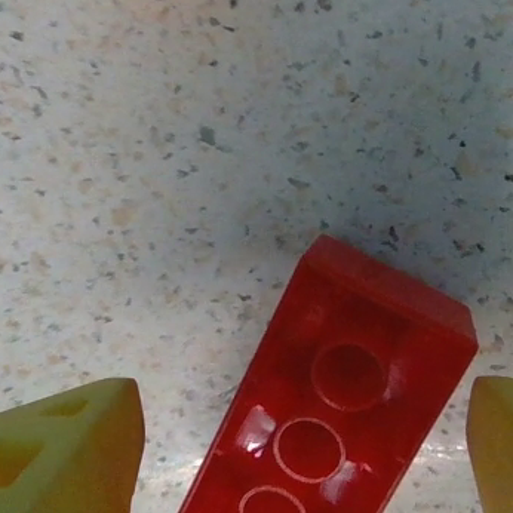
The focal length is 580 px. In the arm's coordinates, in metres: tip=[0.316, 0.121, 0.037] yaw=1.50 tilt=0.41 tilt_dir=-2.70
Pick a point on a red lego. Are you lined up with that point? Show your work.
Red lego: at (363, 353)
Where the gripper would land: (310, 394)
Offset right in the picture: about 0.008 m
Offset up in the picture: about 0.009 m
Picture right, in the arm's axes = (cos(yaw), sin(yaw)) = (cos(1.50), sin(1.50)) = (0.071, 0.997)
Picture up, in the arm's axes = (-sin(yaw), cos(yaw)) = (-0.997, 0.071)
Move = offset right * picture right + offset up * picture up = 0.008 * (0.071, 0.997) + 0.009 * (-0.997, 0.071) = (-0.008, 0.009) m
Target = tip + move = (0.316, 0.121) + (-0.008, 0.009) = (0.308, 0.130) m
Length of the move = sqrt((-0.008)^2 + 0.009^2) = 0.012 m
Lined up (within 0.02 m)? 0.012 < 0.02, so yes
